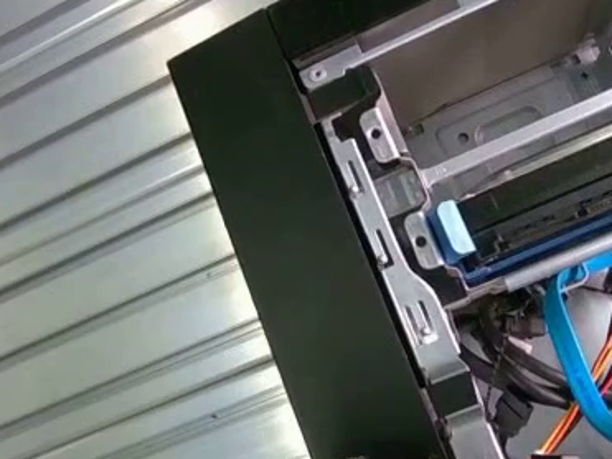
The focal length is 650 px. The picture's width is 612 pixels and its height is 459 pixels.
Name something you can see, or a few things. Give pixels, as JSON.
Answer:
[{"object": "blue cable", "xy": [568, 342]}]

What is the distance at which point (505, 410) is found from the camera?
26.4 cm

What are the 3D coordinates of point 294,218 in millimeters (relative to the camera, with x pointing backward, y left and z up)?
(-187, 3, 3)

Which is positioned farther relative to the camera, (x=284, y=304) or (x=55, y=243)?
(x=55, y=243)

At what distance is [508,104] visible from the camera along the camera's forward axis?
0.34 metres

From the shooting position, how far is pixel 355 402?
17.7 cm

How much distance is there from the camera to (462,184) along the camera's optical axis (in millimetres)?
199

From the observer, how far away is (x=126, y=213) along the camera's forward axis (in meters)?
0.40

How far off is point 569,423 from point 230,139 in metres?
0.17

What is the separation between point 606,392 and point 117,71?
1.073 feet

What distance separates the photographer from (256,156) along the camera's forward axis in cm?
19.2

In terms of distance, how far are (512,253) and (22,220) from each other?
0.33 meters

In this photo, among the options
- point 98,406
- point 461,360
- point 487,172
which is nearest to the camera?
point 461,360

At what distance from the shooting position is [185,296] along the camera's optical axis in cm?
38.2

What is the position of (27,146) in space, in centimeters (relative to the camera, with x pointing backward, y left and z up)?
(-42.0, 17.7, 5.3)

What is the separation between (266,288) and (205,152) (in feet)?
0.15

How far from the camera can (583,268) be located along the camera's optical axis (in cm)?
24.3

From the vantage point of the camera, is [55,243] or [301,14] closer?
[301,14]
